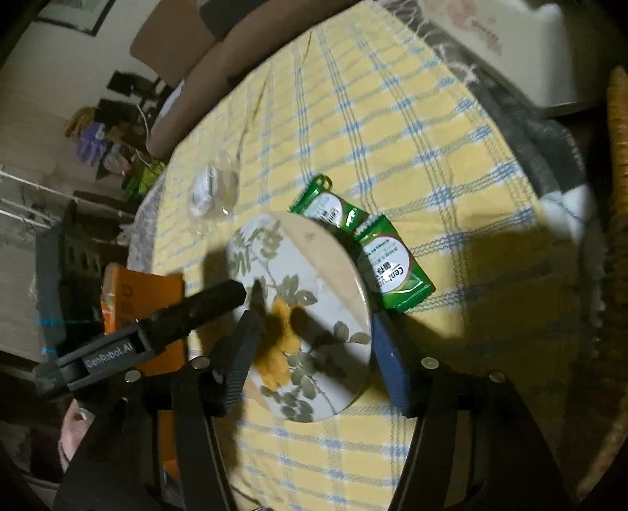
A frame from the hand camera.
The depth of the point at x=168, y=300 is 10.7 in.
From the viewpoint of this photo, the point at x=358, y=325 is 4.5 in away.
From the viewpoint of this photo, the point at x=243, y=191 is 10.5 in away.
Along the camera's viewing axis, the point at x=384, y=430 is 5.0 in out.
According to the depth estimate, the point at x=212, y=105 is 33.2 in from the camera.
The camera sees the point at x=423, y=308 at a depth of 5.3 in.
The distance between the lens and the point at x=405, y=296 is 5.0 in.
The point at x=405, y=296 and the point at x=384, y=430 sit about 3.8 in from each other.
